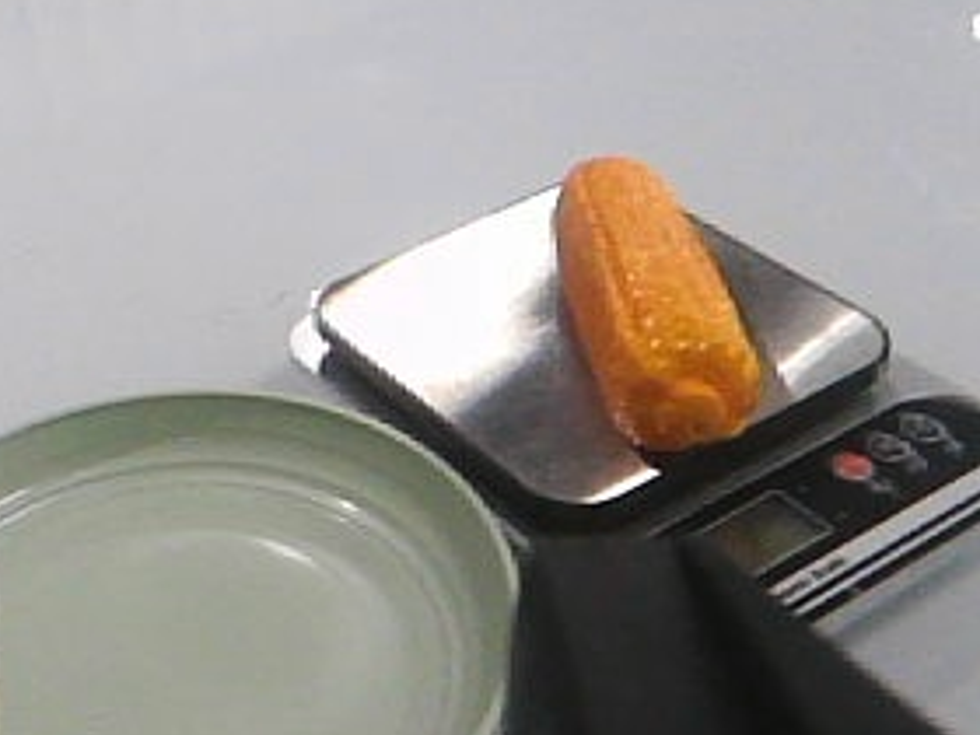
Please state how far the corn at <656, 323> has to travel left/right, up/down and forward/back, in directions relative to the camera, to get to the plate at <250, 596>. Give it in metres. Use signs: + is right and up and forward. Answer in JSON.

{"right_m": -0.11, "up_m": -0.08, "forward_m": 0.02}

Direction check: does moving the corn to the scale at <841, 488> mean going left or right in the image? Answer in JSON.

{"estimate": "right"}

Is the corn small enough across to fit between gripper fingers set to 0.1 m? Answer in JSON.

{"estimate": true}

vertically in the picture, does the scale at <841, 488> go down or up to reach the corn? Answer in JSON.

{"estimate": "up"}

